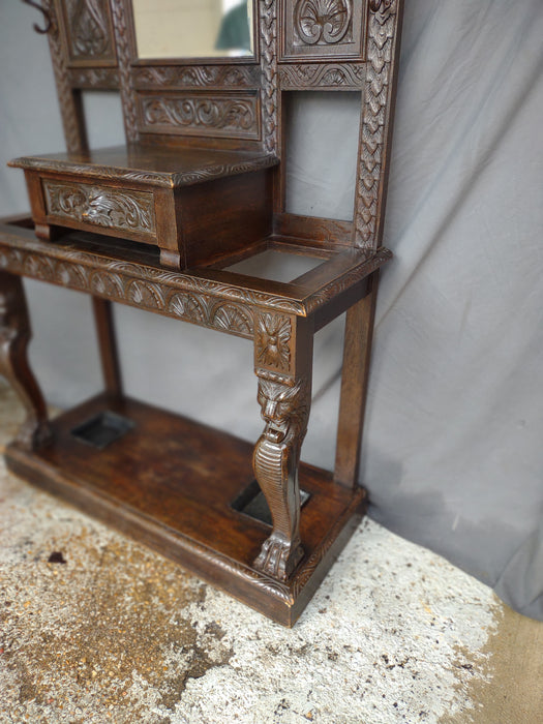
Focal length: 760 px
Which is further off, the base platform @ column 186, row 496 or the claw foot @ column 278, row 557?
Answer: the base platform
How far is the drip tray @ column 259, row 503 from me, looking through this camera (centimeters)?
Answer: 197.4 centimeters
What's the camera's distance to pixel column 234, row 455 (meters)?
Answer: 2.130 meters
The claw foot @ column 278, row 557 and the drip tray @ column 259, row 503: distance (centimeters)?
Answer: 29.5 centimeters
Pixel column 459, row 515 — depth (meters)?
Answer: 1.859 meters
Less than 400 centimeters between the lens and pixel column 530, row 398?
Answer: yes
